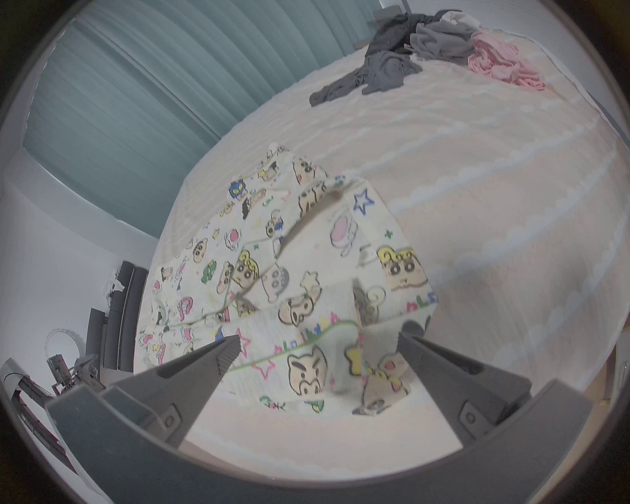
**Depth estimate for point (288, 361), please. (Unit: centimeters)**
12.6 centimeters from the camera.

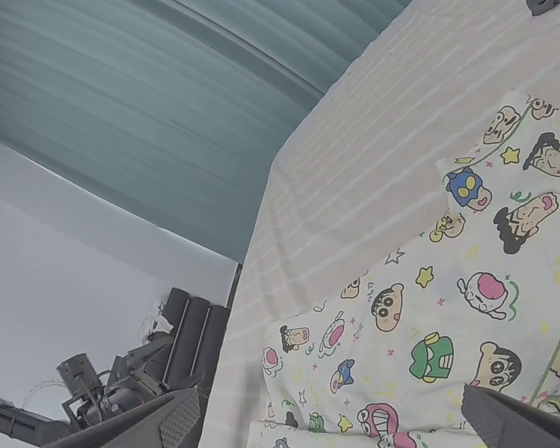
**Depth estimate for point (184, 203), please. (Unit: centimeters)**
217.6 centimeters from the camera.

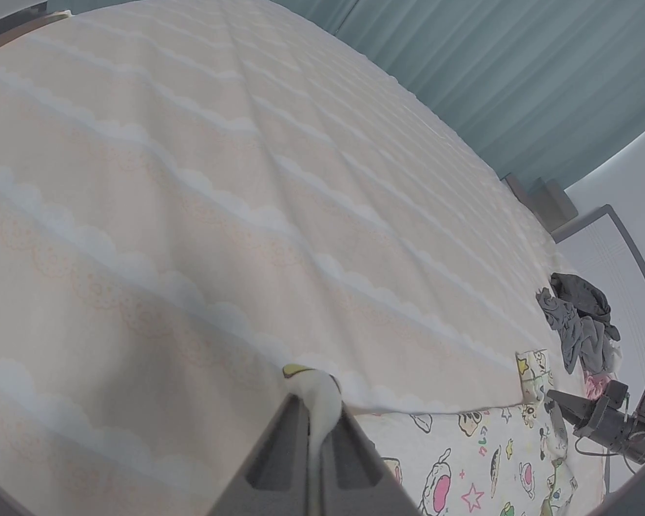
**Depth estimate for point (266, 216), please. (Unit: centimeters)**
16.5 centimeters from the camera.

